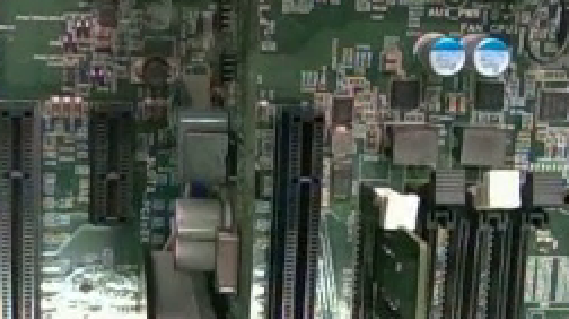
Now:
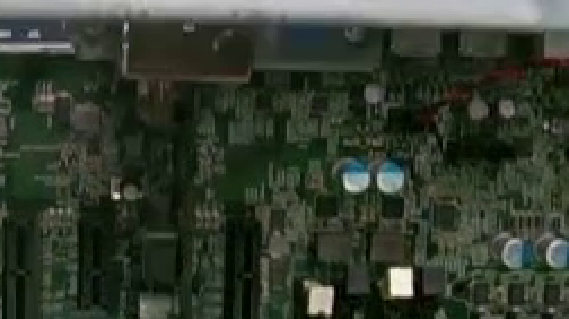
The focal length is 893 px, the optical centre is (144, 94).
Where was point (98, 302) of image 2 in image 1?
[114, 212]
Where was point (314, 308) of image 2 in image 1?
[392, 221]
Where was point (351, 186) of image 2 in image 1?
[440, 67]
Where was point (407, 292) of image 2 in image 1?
[511, 202]
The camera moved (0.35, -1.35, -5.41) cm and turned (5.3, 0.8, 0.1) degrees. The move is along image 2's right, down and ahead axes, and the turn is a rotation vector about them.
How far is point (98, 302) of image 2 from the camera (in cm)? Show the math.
In image 1: (114, 212)
Lens distortion: small
With the camera's turn undone = (114, 212) rotated by (-5.3, -0.8, -0.1) degrees = (101, 297)
Parallax in y = 297 - 302 = -5 px, too small to triangulate
Estimated depth ≈ 24.9 cm
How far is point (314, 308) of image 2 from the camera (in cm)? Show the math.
In image 1: (392, 221)
Lens distortion: small
With the camera's turn undone = (392, 221) rotated by (-5.3, -0.8, -0.1) degrees = (383, 306)
Parallax in x = 383 - 314 = 69 px
Pixels from centre = 383 - 144 = 239 px
Depth = (focal length × move right - pixels from centre × move ahead) / parallax = (893 × 0.35 - 239 × (-5.41)) / 69 = (312.55 - (-1292.99)) / 69 = 1605.54 / 69 = 23.3 cm
